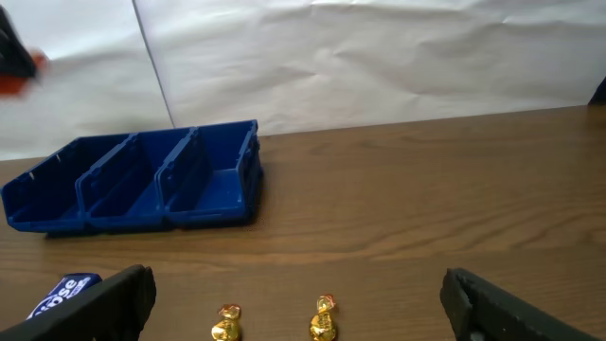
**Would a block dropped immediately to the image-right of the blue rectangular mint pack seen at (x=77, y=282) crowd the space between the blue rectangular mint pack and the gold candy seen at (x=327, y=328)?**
yes

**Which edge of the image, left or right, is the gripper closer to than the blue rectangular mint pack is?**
right

